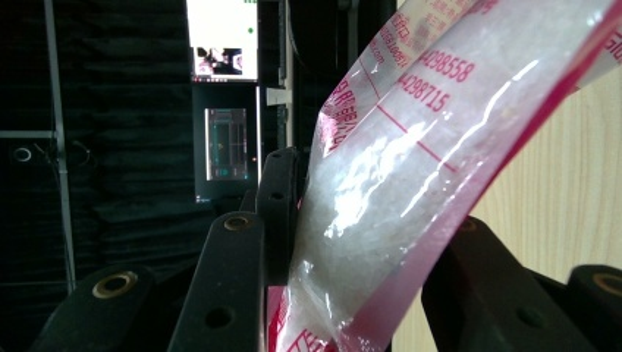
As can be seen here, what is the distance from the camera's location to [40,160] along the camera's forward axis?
6.560 ft

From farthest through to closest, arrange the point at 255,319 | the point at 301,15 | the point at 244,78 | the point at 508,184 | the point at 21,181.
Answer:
the point at 21,181, the point at 244,78, the point at 301,15, the point at 508,184, the point at 255,319

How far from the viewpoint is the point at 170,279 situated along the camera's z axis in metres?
0.067

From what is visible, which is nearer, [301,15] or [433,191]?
[433,191]

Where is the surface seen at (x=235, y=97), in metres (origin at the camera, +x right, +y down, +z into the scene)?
(-0.404, -0.421, 1.703)

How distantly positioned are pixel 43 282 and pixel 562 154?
275.8 centimetres

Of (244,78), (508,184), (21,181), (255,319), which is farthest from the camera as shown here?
(21,181)

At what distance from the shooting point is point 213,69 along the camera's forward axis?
1679 millimetres

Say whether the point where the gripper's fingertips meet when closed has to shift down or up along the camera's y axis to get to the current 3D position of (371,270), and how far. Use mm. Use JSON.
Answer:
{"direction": "down", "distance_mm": 18}

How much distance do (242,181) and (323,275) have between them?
1706mm

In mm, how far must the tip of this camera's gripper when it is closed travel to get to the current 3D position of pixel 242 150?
1662

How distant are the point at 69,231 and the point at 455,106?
256.3cm

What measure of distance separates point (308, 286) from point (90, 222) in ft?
8.000

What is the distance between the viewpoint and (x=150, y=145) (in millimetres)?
2030

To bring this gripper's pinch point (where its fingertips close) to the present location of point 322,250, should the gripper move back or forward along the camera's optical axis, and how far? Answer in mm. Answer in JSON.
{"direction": "back", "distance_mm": 32}

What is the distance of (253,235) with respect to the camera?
0.239ft

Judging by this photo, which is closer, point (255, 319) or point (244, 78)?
point (255, 319)

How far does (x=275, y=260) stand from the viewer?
3.37 inches

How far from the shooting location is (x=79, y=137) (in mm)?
2000

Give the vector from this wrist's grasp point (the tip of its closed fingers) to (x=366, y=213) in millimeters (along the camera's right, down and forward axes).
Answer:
(3, 6, -39)

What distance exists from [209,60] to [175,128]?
1.886ft

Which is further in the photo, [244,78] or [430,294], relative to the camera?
[244,78]

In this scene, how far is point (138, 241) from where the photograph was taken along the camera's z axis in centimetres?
206.7

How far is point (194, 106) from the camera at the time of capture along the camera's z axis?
1.704 metres

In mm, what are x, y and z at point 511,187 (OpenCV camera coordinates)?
(184, 10, 291)

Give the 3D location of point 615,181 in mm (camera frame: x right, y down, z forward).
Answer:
(196, 3, 204)

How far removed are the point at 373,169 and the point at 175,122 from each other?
7.121 ft
